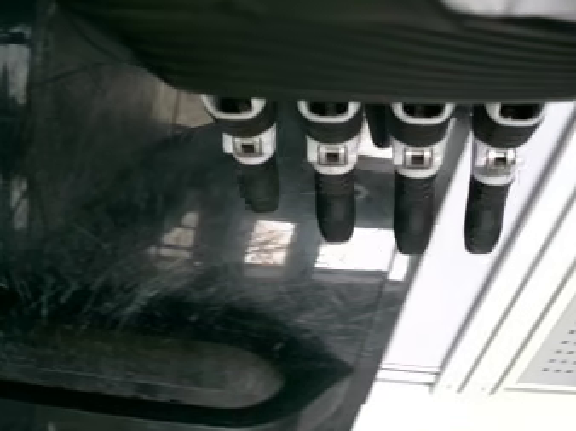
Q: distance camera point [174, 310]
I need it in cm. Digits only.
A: 24.5
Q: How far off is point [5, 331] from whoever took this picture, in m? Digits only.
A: 0.251
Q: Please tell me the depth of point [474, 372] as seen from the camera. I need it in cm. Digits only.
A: 76.5
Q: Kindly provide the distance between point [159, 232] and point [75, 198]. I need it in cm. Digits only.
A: 3.0
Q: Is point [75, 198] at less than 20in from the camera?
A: Yes
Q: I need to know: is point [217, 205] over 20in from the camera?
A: No
